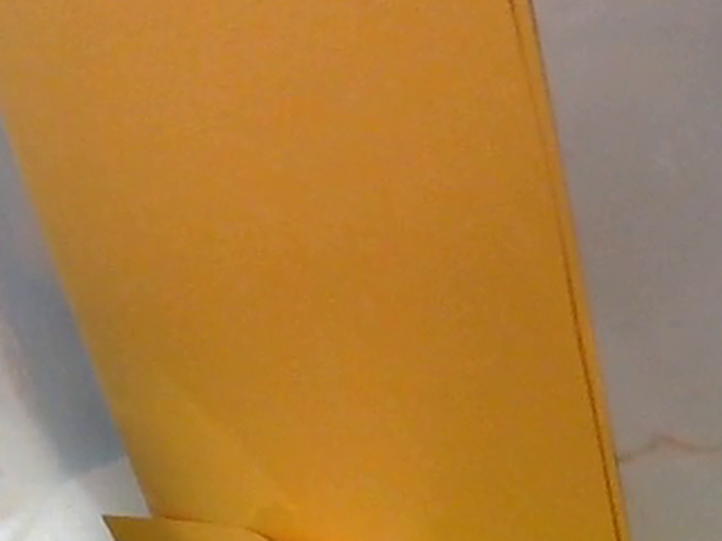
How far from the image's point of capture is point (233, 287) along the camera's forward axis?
0.101 m

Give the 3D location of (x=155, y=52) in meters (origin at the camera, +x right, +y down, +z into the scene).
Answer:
(-0.022, -0.024, 0.100)

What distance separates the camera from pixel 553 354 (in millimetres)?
66

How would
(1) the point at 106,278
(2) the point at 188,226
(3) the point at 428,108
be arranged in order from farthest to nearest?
1. (1) the point at 106,278
2. (2) the point at 188,226
3. (3) the point at 428,108

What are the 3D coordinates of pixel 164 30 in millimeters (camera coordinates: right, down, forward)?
(-21, -25, 97)

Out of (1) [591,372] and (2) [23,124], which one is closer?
(1) [591,372]

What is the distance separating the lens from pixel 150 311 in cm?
12.0

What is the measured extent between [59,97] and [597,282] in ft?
0.284

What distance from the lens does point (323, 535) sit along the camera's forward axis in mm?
102

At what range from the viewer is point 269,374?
101 mm

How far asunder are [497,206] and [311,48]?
2.4 centimetres

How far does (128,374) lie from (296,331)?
0.049 m

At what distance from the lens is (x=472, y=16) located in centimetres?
6.4

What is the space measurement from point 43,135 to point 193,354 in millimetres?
41

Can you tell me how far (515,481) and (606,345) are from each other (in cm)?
1.8

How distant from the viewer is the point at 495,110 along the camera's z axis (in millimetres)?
64

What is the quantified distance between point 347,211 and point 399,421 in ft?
0.068

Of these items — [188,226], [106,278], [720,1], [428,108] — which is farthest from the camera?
[106,278]

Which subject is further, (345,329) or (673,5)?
(345,329)

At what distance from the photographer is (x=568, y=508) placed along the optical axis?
7.0 centimetres

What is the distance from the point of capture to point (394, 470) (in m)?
0.087

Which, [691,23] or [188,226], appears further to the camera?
[188,226]

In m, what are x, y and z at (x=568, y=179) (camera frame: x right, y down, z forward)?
(0.014, -0.006, 0.060)
